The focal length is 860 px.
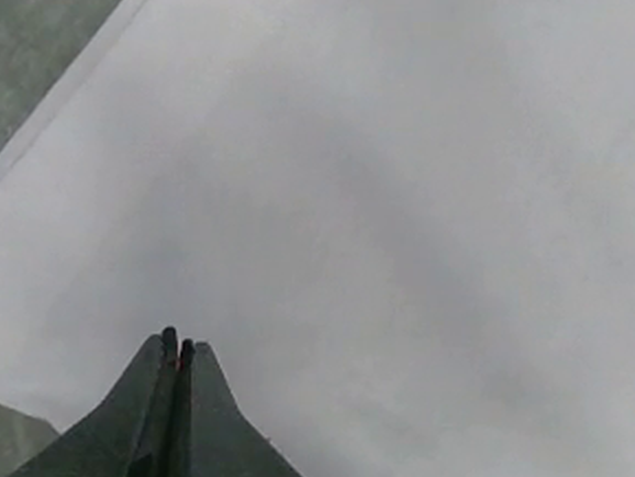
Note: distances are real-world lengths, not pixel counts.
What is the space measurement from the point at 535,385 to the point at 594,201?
0.158 feet

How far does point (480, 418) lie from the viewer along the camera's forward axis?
222 millimetres

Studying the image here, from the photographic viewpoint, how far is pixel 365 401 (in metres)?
0.213

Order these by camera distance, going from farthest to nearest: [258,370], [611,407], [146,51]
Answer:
[611,407] > [258,370] > [146,51]

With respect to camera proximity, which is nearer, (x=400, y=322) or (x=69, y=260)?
(x=69, y=260)

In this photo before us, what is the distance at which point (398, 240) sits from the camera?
205mm

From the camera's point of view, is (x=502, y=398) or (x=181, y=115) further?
(x=502, y=398)

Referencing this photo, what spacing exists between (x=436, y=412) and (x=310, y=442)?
0.106 ft

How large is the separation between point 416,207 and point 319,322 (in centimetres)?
3.5

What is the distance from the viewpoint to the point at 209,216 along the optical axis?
0.633ft

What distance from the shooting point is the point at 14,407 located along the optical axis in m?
0.193

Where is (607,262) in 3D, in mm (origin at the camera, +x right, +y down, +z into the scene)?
(70, 6, 218)

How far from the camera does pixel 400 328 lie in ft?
0.691

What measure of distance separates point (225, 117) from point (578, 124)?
0.083 meters

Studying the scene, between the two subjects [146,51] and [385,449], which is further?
[385,449]

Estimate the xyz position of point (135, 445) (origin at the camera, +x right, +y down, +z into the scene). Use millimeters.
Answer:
(-20, 23, 94)

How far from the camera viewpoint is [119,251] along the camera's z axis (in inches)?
7.48

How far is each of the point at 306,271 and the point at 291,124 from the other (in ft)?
0.113

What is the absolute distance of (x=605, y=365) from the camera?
22.6 centimetres

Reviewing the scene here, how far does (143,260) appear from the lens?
192mm

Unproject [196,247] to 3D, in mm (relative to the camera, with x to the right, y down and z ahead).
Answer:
(-28, 2, 194)

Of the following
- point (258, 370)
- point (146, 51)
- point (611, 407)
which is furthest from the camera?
point (611, 407)
